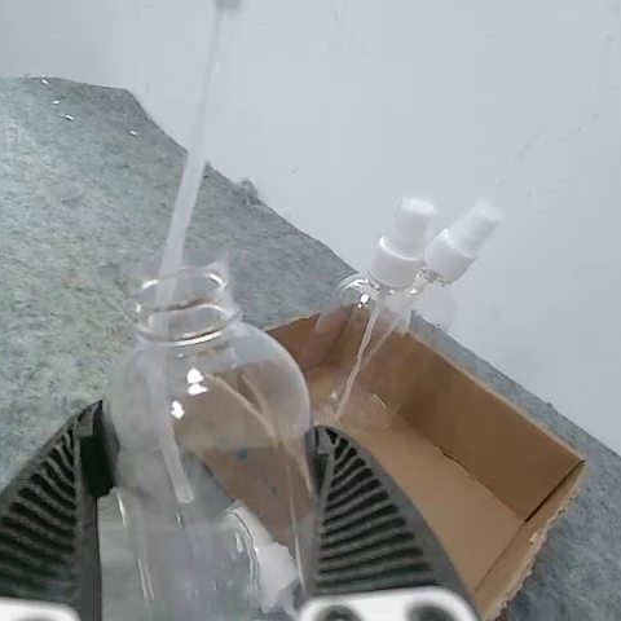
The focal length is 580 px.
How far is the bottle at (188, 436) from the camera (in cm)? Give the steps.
True span ≈ 3.9 cm
Edges: (113, 441), (311, 430)
Apparent span = sqrt((311 - 113)^2 + (441 - 430)^2) = 198 px
Distance from the camera = focal length * true span / apparent span = 580 * 3.9 / 198 = 11.4 cm
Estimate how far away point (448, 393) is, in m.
0.353
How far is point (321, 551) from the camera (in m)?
0.088
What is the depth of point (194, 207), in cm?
55.8
